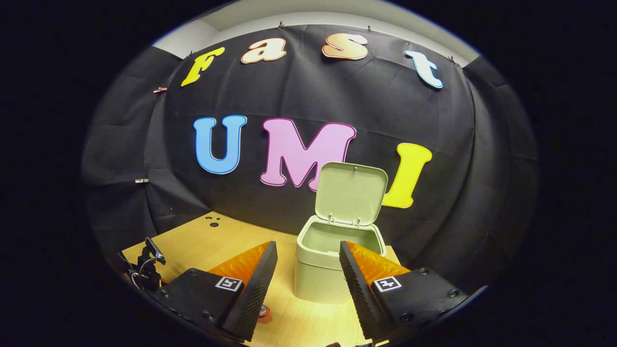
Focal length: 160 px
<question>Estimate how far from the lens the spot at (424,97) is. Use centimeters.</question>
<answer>Approx. 41.1cm.</answer>
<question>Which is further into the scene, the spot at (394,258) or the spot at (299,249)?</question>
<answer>The spot at (394,258).</answer>
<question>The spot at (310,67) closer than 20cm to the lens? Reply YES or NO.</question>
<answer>NO.</answer>
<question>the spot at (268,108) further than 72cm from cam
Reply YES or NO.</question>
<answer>NO.</answer>
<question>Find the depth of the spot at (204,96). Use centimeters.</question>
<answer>Approx. 50.5cm.</answer>
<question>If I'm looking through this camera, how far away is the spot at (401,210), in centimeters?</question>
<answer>Approx. 56.3cm.</answer>
